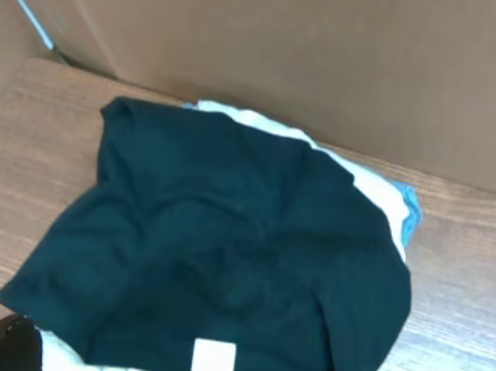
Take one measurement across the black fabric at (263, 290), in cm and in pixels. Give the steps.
Actual size ≈ 25.9 cm
Opposite edges: (87, 190), (383, 359)
Apparent size = √((383 - 87)² + (359 - 190)²) = 341 px
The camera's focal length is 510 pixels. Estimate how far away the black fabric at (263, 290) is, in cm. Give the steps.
Depth = focal length × actual size / apparent size = 510 × 25.9 / 341 = 38.7 cm
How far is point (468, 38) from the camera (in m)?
0.341
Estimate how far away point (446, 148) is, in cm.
47.7
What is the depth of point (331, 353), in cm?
35.1
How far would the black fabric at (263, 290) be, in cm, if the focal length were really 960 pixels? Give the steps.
Depth = focal length × actual size / apparent size = 960 × 25.9 / 341 = 72.9 cm
